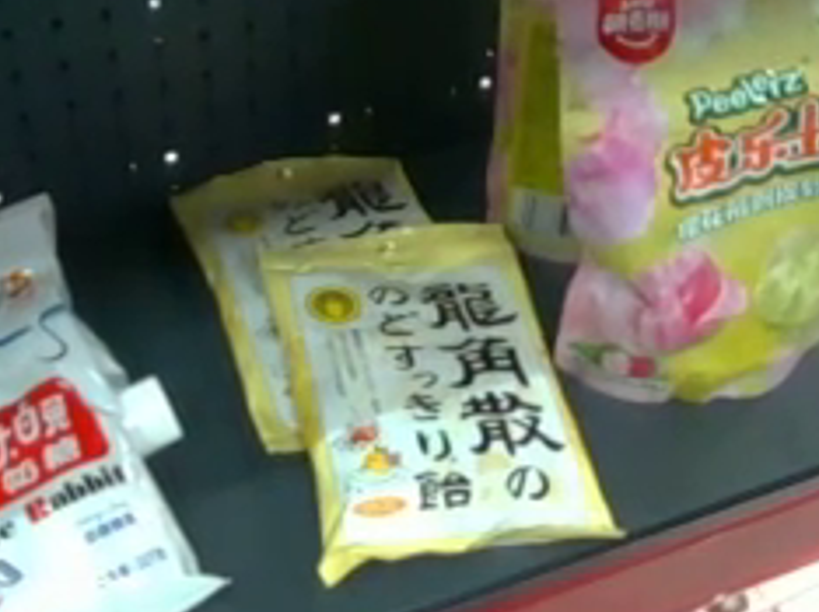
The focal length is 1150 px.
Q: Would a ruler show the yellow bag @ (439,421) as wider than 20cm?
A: No.
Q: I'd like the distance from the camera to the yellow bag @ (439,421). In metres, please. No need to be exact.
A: Around 0.52m.
